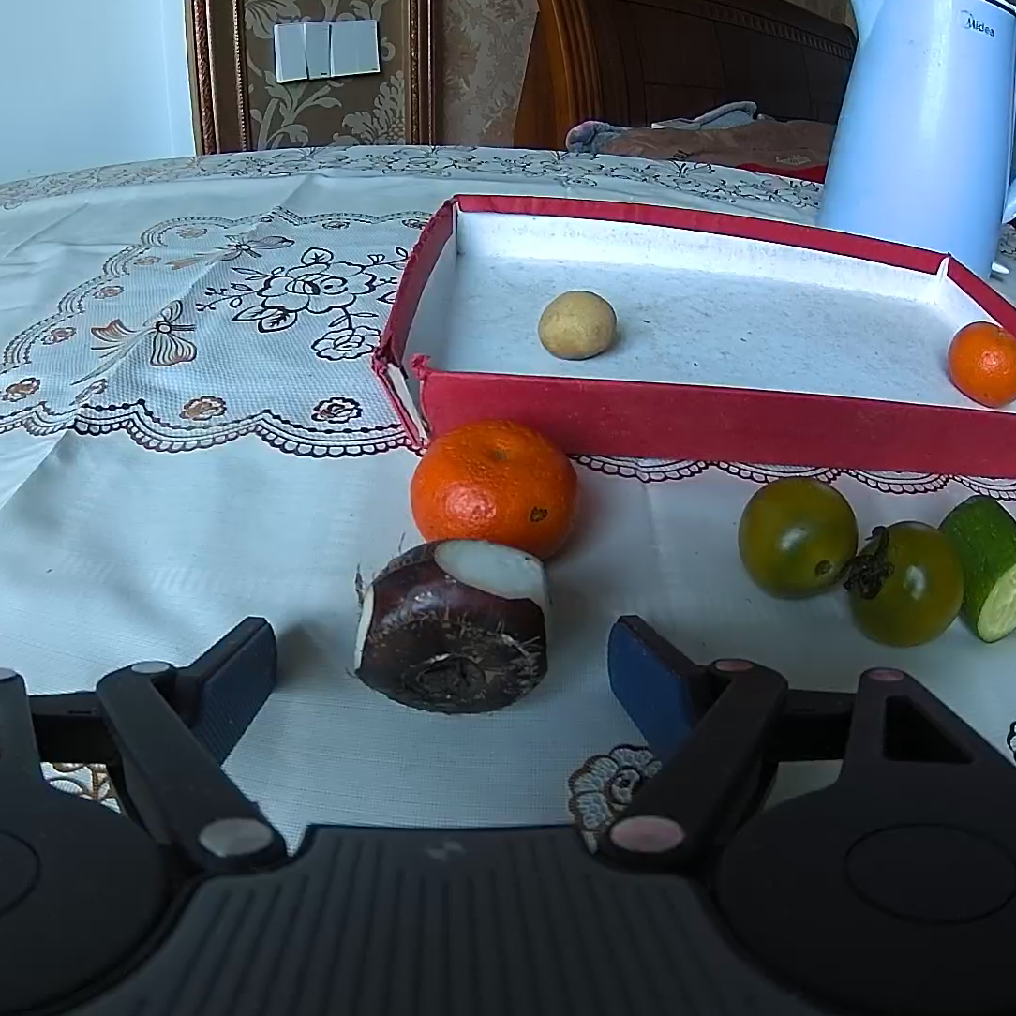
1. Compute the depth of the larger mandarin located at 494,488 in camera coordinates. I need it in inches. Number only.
6.9
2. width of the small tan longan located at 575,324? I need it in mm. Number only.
32
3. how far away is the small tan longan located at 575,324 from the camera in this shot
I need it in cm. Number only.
26.9
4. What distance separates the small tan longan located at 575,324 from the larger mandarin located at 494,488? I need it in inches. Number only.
4.7
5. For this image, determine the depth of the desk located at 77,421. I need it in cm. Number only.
24.2
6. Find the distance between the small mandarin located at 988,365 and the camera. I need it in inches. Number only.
9.7
